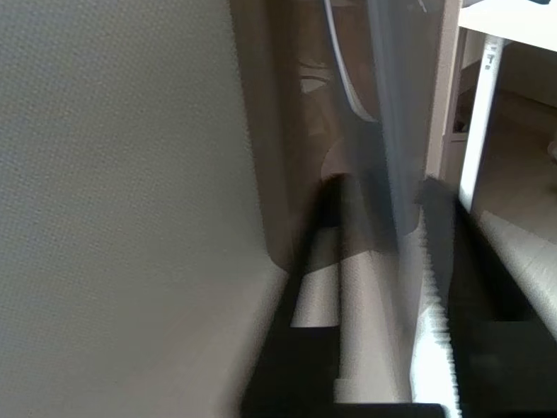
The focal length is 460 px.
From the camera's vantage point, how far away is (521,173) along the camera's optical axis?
1.571 meters

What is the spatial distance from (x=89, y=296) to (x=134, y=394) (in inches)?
2.73

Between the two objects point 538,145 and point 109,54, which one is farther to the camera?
point 538,145

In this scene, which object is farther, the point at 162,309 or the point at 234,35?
the point at 162,309

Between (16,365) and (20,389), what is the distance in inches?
0.53

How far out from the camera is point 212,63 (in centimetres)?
16.6

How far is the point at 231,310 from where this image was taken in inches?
9.29

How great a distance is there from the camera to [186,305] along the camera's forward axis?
0.719ft

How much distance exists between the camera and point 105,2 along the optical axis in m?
0.142

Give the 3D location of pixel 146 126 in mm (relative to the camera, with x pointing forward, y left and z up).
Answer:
(167, 45, 29)

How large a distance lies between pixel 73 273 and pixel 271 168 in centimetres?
8.4

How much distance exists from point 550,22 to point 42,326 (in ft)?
3.148

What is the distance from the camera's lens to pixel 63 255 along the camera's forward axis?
0.581 feet

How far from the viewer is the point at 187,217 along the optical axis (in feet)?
0.638

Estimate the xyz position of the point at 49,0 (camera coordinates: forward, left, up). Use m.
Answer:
(0.137, 0.063, 0.058)

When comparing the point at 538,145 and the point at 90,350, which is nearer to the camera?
the point at 90,350

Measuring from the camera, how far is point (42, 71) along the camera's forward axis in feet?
0.473
